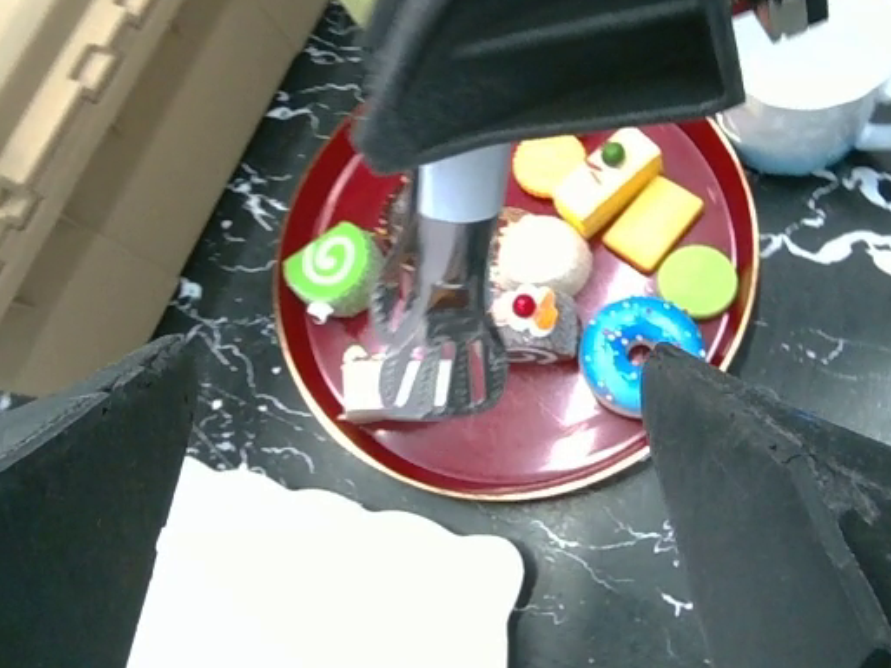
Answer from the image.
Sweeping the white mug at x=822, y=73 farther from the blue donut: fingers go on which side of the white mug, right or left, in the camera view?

left

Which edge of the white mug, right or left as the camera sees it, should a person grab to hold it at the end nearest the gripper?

left

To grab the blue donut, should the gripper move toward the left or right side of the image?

right

